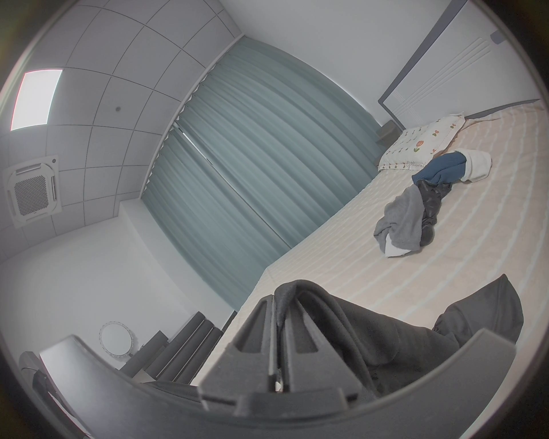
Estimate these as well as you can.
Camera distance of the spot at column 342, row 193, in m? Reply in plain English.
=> In camera coordinates, the spot at column 342, row 193 has a depth of 1.472 m.
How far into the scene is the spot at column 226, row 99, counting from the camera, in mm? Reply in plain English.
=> The spot at column 226, row 99 is at a depth of 1505 mm.
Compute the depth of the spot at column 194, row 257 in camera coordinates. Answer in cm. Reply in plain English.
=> Measured from the camera, the spot at column 194, row 257 is 225.1 cm away.
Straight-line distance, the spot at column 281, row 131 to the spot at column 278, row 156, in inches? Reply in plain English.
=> The spot at column 281, row 131 and the spot at column 278, row 156 sit about 11.3 in from each other.
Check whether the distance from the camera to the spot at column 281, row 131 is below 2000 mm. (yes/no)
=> Yes.
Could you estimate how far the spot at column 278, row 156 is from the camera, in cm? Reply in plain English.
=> The distance from the camera to the spot at column 278, row 156 is 154.7 cm.
